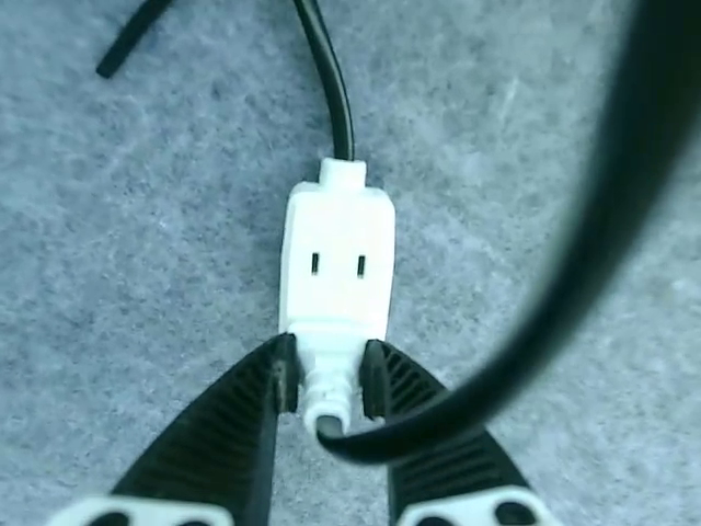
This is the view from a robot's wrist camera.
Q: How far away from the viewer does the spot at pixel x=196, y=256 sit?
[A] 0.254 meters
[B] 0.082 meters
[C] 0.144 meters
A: C
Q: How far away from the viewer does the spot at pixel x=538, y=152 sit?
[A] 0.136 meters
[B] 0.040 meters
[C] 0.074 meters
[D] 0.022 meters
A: A
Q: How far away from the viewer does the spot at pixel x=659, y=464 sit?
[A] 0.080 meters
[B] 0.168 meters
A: B
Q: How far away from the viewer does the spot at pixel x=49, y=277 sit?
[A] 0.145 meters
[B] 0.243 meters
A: A
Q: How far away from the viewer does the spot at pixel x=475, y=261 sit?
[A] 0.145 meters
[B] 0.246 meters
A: A
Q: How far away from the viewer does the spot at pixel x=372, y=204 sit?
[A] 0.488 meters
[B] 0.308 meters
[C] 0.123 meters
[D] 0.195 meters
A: C
